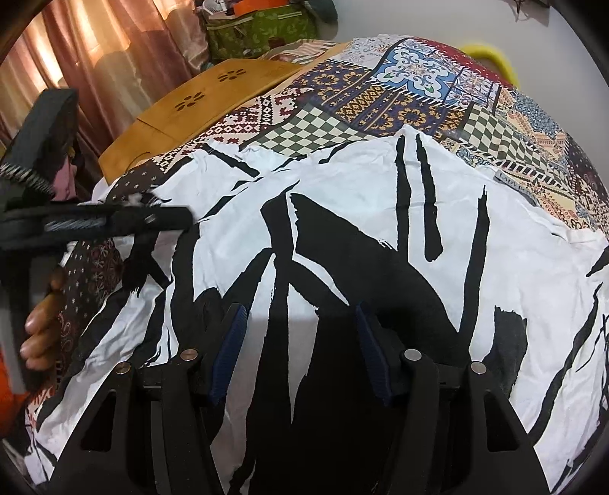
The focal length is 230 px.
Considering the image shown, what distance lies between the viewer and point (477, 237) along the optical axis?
108mm

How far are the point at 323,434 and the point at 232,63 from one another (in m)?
0.820

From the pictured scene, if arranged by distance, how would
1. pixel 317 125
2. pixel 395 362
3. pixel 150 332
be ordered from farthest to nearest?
pixel 317 125 > pixel 150 332 > pixel 395 362

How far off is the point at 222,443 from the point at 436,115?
0.408 metres

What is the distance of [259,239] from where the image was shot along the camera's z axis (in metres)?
0.146

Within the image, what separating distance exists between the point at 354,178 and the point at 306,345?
115mm

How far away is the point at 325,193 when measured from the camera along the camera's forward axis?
6.06 inches

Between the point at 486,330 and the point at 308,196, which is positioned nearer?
the point at 486,330

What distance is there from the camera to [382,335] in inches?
3.40

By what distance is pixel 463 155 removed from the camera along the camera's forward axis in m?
0.205

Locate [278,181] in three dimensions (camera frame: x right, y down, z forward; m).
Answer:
(-0.014, -0.054, 0.175)

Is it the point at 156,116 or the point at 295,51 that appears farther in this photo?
the point at 295,51

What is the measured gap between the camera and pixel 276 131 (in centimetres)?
28.6

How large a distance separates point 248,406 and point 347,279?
82 mm

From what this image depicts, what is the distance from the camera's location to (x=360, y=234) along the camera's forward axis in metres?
0.129

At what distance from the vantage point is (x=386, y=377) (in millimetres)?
67

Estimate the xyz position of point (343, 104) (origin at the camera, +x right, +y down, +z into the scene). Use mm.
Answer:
(66, -214, 287)
